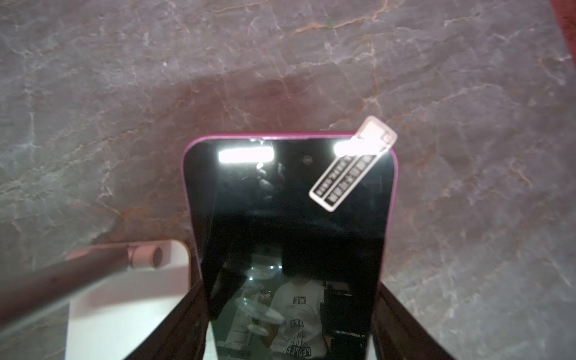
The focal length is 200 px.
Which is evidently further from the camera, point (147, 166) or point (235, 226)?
point (147, 166)

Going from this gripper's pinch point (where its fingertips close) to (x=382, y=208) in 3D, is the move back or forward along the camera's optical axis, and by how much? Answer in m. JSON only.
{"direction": "back", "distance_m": 0.029}

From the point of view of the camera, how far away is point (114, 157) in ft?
0.448

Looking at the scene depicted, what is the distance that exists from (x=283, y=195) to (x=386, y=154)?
34mm

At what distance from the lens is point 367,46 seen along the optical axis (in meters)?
0.158

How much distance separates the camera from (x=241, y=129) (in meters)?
0.143

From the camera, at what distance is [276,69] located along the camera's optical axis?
15.1cm

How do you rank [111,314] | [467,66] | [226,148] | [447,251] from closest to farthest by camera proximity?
[226,148] < [111,314] < [447,251] < [467,66]

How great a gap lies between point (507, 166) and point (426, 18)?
125mm

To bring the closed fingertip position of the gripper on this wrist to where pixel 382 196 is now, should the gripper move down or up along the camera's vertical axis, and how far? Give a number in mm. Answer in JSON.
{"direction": "up", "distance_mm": 44}

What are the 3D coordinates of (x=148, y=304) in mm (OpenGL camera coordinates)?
(-80, -71, -119)

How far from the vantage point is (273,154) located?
6.5 centimetres

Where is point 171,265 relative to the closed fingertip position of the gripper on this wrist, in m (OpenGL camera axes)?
(-0.069, -0.002, -0.030)

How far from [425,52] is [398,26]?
0.029 metres

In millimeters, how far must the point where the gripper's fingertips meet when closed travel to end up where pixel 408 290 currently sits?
94

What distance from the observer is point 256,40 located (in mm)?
153

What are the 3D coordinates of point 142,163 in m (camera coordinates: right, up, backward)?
(-0.096, 0.007, -0.137)

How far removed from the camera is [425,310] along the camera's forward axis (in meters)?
0.132

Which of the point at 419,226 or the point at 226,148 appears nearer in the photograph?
the point at 226,148

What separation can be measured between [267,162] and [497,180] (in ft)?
0.593

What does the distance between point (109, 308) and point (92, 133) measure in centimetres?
10.6

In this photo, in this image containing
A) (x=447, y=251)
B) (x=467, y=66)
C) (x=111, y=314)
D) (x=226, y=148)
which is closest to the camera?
(x=226, y=148)

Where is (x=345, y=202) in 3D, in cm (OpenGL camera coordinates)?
(2.0, -0.8, -6.6)

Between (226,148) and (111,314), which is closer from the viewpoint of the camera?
(226,148)

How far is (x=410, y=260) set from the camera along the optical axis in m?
0.136

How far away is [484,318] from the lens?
13.3cm

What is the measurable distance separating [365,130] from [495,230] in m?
0.156
